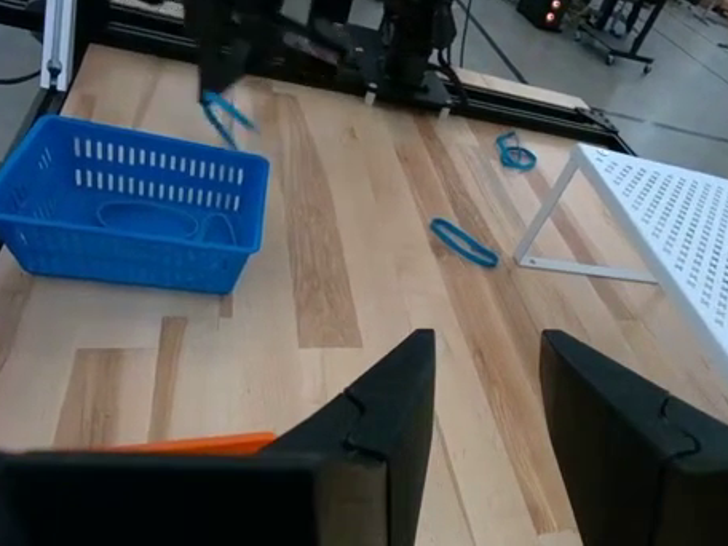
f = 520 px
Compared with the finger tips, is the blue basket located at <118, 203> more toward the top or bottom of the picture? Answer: top
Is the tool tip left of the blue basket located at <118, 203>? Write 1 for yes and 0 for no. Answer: 0
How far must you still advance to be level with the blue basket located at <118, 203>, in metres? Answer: 0.291 metres
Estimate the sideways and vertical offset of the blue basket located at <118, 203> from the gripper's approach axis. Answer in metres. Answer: 0.259 metres to the left, then 0.042 metres down
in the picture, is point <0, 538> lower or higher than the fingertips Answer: lower
